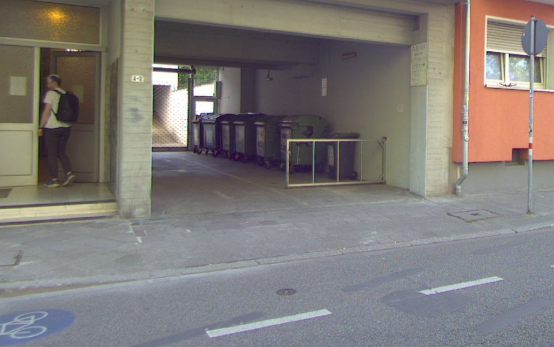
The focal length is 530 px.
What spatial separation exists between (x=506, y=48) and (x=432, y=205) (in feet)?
13.0

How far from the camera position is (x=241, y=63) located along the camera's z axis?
1631 centimetres

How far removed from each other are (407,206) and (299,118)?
16.9 feet

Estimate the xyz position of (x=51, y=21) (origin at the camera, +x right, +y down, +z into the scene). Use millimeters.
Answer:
(-3811, -2522, 9704)

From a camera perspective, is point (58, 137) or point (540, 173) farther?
point (540, 173)

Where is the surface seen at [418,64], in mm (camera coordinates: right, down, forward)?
(2682, -1982, 9728)

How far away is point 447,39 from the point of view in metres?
9.70

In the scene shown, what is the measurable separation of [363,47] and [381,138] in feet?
7.24

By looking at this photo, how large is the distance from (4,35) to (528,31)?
28.5 ft

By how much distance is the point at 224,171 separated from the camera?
13111 millimetres

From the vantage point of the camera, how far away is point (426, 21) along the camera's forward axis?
31.2 ft

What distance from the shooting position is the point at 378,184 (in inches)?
420

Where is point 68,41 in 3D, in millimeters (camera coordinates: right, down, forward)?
(-3551, -2224, 9797)

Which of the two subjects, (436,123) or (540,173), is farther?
(540,173)

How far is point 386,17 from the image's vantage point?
32.4ft

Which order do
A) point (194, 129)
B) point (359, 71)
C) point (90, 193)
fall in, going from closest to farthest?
point (90, 193), point (359, 71), point (194, 129)

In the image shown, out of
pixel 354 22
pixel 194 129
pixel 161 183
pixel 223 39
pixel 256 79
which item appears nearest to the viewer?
pixel 354 22

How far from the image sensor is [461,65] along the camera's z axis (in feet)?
31.4

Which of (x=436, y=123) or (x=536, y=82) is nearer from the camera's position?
(x=436, y=123)

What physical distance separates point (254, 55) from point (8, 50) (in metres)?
5.78

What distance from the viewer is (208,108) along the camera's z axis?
2334cm

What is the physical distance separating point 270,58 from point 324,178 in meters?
5.04

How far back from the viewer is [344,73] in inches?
506
